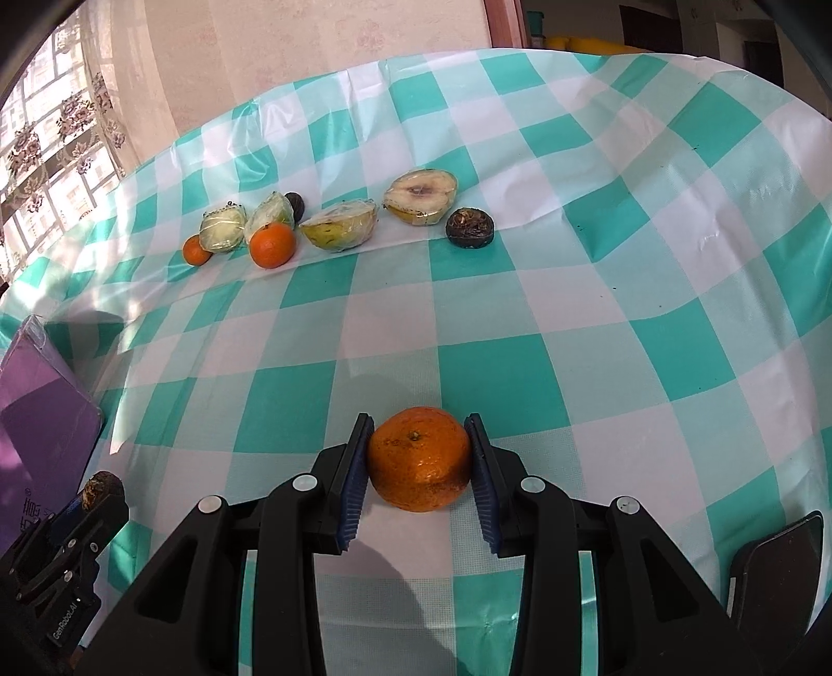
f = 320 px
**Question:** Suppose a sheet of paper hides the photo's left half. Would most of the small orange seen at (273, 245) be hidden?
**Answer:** Yes

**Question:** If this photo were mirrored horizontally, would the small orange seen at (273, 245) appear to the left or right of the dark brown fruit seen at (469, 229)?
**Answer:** Right

